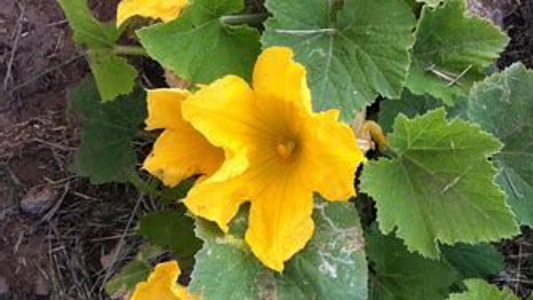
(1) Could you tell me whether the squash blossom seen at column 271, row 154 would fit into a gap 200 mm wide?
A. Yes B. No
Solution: A
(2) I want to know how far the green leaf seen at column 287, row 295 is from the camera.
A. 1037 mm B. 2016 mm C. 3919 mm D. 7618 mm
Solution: A
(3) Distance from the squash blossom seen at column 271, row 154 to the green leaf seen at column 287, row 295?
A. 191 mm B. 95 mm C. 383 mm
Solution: B
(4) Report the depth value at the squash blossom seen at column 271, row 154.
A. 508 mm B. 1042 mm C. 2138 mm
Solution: B
